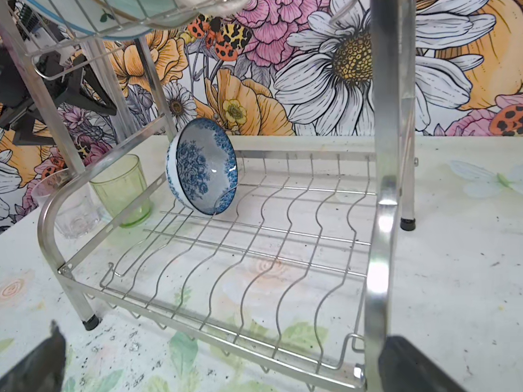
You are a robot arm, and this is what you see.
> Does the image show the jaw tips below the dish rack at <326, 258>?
Yes.
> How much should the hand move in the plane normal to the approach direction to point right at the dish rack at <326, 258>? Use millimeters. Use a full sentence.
In the tool frame, pointing the fingers straight at the dish rack at <326, 258> calls for a shift of 124 mm right and 167 mm down.
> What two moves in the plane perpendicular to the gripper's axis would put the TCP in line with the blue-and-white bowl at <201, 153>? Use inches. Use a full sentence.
Aligning the claw with the blue-and-white bowl at <201, 153> in the tool frame takes 1.0 in left and 4.1 in down.
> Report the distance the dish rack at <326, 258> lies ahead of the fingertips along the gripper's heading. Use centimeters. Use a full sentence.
Along the gripper's pointing direction, the dish rack at <326, 258> lies ahead of the fingertips by 23.0 cm.
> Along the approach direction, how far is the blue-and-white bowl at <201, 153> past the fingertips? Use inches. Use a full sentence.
Measured along the approach axis, the fingertips are short of the blue-and-white bowl at <201, 153> by 14.3 in.
